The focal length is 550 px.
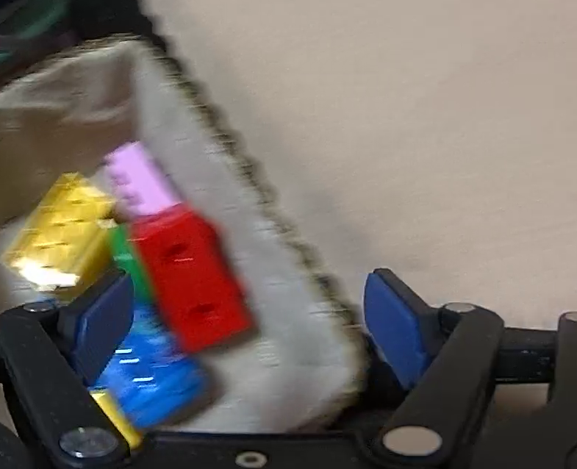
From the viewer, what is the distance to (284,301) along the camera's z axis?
0.274m

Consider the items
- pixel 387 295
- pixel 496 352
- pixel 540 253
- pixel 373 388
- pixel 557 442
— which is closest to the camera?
pixel 557 442

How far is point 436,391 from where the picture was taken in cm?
7.7

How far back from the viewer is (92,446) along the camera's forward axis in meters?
0.062

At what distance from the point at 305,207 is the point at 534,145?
0.340ft

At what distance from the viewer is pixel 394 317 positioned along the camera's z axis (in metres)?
0.121

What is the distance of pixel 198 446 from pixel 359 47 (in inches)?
7.97

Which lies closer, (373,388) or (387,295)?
(387,295)

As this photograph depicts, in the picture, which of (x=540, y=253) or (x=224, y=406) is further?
(x=224, y=406)

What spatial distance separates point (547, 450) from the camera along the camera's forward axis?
2.40 inches

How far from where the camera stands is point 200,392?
1.021 feet

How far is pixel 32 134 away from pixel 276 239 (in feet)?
0.524

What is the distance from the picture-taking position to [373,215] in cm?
22.4

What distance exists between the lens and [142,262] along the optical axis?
10.85 inches

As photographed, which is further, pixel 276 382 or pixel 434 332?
pixel 276 382

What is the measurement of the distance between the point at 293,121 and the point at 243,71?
1.37 inches

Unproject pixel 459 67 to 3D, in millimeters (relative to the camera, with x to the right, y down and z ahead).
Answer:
(75, -71, 224)

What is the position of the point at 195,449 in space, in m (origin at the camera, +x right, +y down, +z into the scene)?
(-0.011, 0.027, 0.064)

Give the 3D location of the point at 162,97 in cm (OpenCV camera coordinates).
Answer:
(-6.8, -7.3, 28.4)

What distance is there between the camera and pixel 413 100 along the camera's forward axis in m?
0.224

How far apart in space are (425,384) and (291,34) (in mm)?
194

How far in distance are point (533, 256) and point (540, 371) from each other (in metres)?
0.129

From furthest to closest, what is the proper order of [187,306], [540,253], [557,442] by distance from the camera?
[187,306] > [540,253] > [557,442]
